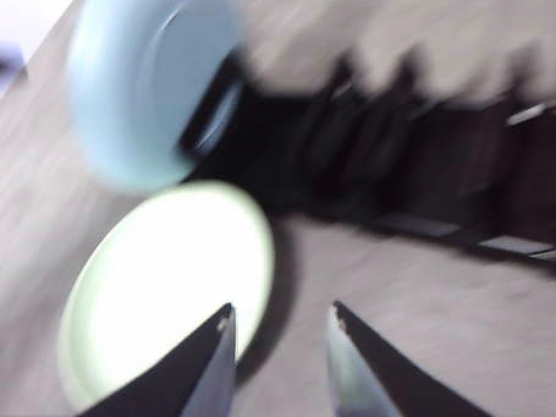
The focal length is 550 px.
Where along the depth axis is the spot at pixel <194, 28>, counting from the camera? Use m. Tell me briefly.
Roughly 0.400 metres.
How far back from the lens is the spot at pixel <430, 84>? Use m. Tell me briefly.
Roughly 0.434 metres.
The spot at pixel <519, 354> closer than the spot at pixel <398, 303>? Write 1 for yes and 0 for no.
1
Which is more close to camera, the spot at pixel <61, 160> or the spot at pixel <535, 393>? Tell me briefly.
Going with the spot at pixel <535, 393>.
Checking: how far is the spot at pixel <12, 190> from my camera right now? Use m. Tell me briefly.
About 0.686 metres from the camera.
